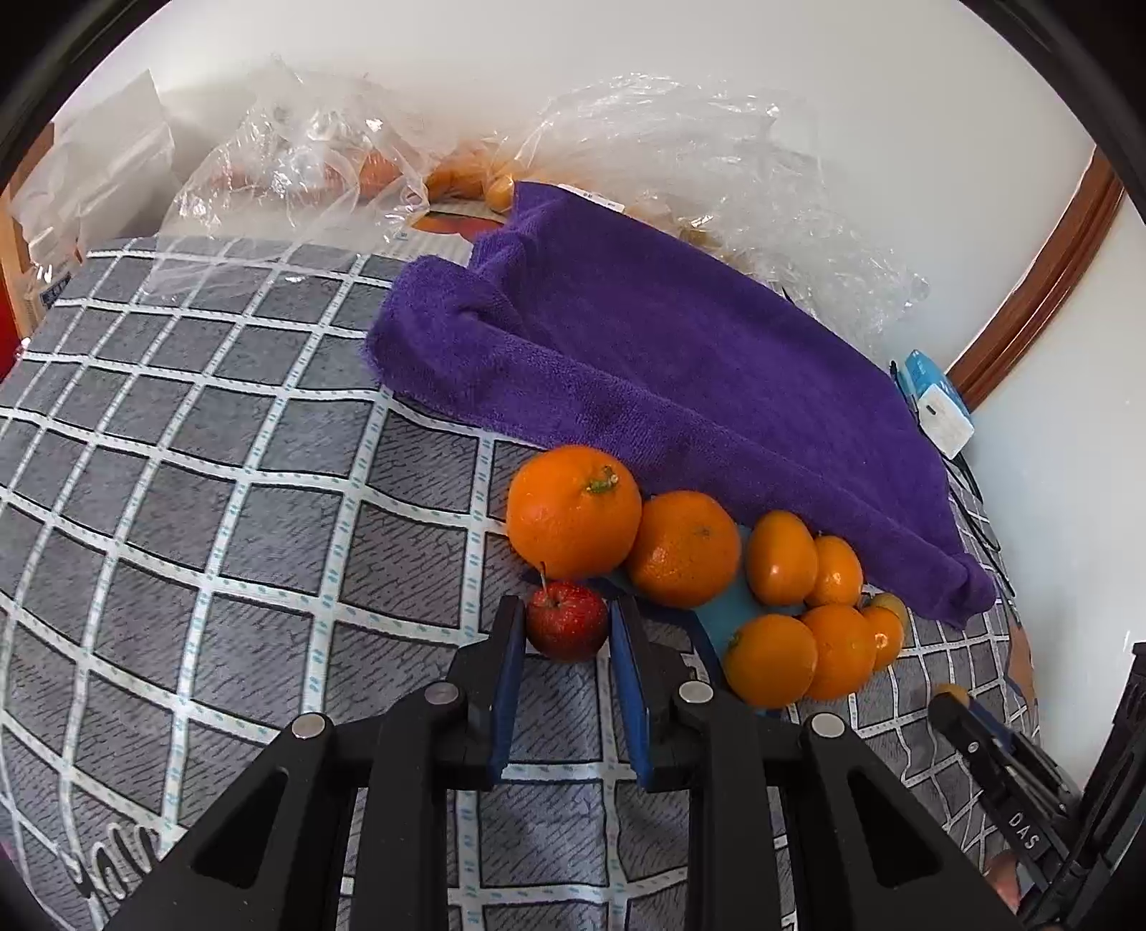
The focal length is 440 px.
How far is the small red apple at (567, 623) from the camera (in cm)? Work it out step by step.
Real span ≈ 2.3 cm
Endpoints: (567, 581), (567, 663)
Span in the image = 663 − 581 = 82 px
Distance = focal length × real span / span in the image = 440 × 2.3 / 82 = 12.3 cm
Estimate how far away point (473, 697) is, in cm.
7.5
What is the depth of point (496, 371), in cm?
14.7
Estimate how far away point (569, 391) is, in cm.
15.0
